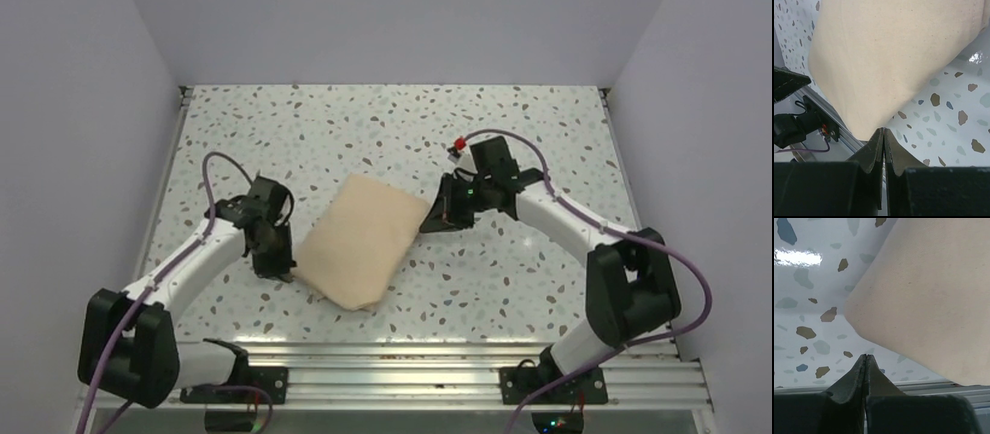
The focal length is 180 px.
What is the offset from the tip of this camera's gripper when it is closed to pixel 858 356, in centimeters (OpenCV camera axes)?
(-1.8, 1.3, 7.7)

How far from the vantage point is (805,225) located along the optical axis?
0.13 meters

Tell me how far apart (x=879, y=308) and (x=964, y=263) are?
0.216 ft

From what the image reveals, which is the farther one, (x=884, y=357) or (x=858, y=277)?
(x=884, y=357)

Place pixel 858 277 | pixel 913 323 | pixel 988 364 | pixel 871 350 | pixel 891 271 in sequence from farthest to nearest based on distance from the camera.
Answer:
pixel 871 350 > pixel 988 364 > pixel 858 277 > pixel 913 323 > pixel 891 271

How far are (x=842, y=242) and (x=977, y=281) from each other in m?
0.11

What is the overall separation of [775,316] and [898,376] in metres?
0.18

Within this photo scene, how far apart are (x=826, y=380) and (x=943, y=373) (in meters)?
0.15

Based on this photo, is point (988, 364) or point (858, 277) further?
point (988, 364)

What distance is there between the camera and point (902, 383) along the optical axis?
27.8 cm

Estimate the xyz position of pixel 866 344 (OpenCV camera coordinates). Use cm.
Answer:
(-1.9, 2.3, 21.5)

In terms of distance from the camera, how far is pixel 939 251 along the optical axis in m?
0.12

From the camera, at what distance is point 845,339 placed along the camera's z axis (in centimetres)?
20.5

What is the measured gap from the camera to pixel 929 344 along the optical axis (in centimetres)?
15.6

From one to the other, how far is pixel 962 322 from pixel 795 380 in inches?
8.44

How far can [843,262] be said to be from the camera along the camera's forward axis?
15.4 centimetres

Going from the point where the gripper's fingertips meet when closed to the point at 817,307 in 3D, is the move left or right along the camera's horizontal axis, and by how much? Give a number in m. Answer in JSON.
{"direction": "left", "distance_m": 0.053}

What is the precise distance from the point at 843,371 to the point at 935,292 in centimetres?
16.4

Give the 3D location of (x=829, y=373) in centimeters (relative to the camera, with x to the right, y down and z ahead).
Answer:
(-7.1, 6.4, 23.3)

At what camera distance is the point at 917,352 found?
0.16 meters

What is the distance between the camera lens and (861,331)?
5.50 inches

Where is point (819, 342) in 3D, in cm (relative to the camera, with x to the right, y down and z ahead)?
(-7.2, 1.8, 20.0)

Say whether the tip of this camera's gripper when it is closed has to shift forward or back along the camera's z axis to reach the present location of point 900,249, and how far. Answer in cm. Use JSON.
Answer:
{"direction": "back", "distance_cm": 3.3}

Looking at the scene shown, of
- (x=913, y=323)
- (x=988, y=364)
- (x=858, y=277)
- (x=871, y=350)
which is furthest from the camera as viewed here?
(x=871, y=350)

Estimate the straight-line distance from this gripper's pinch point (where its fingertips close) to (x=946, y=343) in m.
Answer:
0.07

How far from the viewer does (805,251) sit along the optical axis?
0.469 ft

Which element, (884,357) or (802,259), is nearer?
(802,259)
